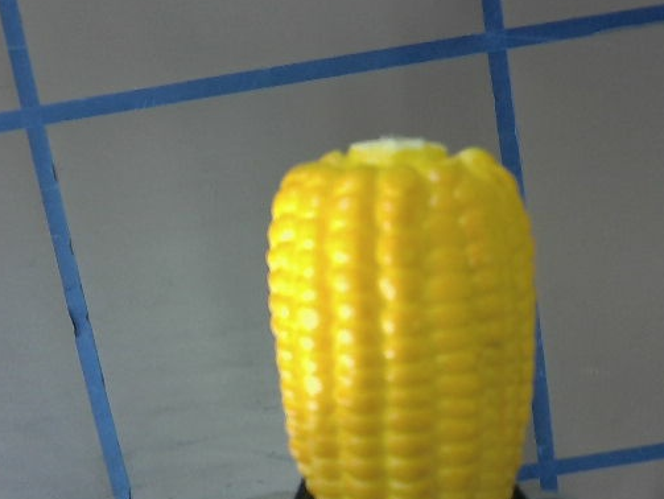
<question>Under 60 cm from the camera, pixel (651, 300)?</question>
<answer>yes</answer>
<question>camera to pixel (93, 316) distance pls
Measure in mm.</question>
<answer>That's 336 mm.</answer>
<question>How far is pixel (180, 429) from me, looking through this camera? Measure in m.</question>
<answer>I'd say 0.346 m.</answer>
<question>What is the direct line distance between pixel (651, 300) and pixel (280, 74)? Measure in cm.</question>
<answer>They're about 23.3 cm apart.</answer>
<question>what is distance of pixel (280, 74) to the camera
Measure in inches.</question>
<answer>Estimated at 12.3 in.</answer>
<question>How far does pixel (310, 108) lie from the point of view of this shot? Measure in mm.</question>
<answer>About 315 mm.</answer>
